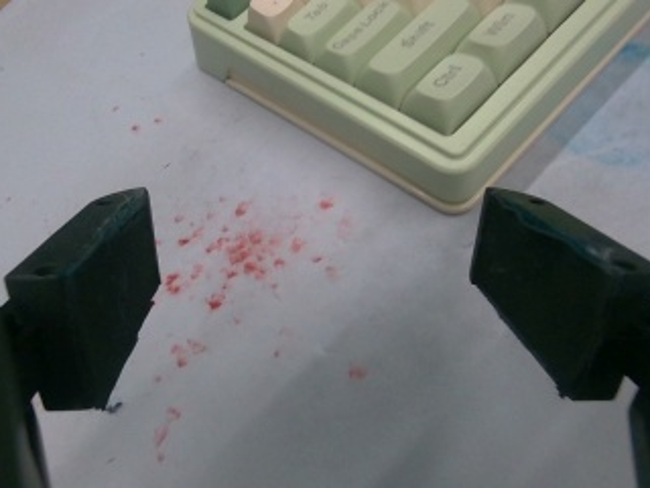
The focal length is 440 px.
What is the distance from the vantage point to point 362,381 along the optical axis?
0.122 meters

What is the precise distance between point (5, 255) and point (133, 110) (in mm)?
88

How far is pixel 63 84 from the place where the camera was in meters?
0.238

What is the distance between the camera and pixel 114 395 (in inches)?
5.40

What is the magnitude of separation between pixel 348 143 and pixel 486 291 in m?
0.076

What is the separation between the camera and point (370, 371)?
0.122 metres

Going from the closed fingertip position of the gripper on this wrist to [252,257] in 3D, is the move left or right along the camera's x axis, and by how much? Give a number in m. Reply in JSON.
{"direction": "left", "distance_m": 0.022}

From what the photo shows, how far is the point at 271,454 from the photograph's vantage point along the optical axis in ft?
0.386

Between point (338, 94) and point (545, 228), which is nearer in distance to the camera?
point (545, 228)

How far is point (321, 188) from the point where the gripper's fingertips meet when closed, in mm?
52

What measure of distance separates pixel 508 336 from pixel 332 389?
4.9cm

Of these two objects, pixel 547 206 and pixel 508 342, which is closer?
pixel 547 206

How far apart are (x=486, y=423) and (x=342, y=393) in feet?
0.120

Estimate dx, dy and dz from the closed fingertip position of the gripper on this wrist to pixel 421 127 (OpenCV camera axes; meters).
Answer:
(0.031, -0.029, 0.022)

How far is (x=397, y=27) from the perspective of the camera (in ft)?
0.476

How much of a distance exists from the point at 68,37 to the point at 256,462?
277mm

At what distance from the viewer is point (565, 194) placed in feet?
0.437

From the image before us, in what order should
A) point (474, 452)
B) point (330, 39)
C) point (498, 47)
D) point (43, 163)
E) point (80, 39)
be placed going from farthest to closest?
point (80, 39)
point (43, 163)
point (330, 39)
point (498, 47)
point (474, 452)

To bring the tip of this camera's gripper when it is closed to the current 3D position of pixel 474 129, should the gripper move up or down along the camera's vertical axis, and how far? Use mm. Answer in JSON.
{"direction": "up", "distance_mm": 27}

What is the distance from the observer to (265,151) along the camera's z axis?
17.3 cm

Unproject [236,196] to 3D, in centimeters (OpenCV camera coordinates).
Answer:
(-3.4, -1.8, 16.5)

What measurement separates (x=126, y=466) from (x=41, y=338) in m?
0.076

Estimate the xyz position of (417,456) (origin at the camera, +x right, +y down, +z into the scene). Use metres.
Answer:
(0.022, 0.052, 0.110)

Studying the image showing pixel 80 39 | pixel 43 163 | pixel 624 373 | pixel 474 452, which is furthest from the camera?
pixel 80 39

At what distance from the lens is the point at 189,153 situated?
18.3 cm

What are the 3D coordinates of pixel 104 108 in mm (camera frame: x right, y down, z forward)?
(-112, -69, 216)

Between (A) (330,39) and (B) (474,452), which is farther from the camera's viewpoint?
(A) (330,39)
